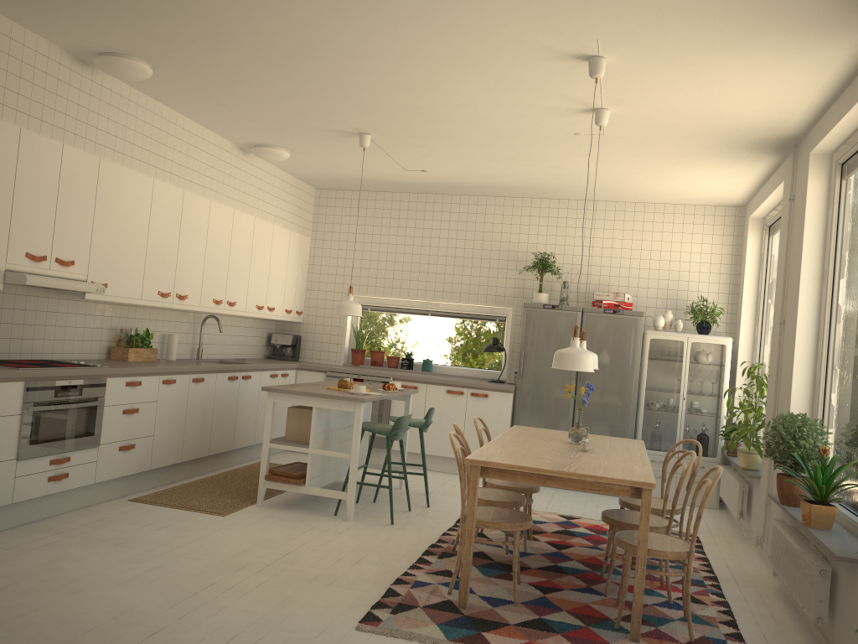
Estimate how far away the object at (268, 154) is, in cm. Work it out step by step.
Endpoints: (250, 149), (289, 157)
True span ≈ 35.8 cm
Span in the image = √((289 − 250)² + (157 − 149)²) = 40 px
Focal length ≈ 740 px
Depth = focal length × true span ÷ span in the image = 740 × 35.8 ÷ 40 = 662.3 cm
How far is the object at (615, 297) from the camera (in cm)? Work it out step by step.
Endpoints: (593, 295), (632, 298)
True span ≈ 38.1 cm
Span in the image = √((632 − 593)² + (298 − 295)²) = 39 px
Depth = focal length × true span ÷ span in the image = 740 × 38.1 ÷ 39 = 722.9 cm
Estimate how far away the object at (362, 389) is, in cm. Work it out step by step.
Endpoints: (326, 389), (368, 389)
True span ≈ 31.9 cm
Span in the image = 368 − 326 = 42 px
Depth = focal length × true span ÷ span in the image = 740 × 31.9 ÷ 42 = 562.0 cm
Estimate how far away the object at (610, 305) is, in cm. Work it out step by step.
Endpoints: (592, 303), (632, 306)
True span ≈ 40.0 cm
Span in the image = √((632 − 592)² + (306 − 303)²) = 40 px
Depth = focal length × true span ÷ span in the image = 740 × 40.0 ÷ 40 = 740.0 cm
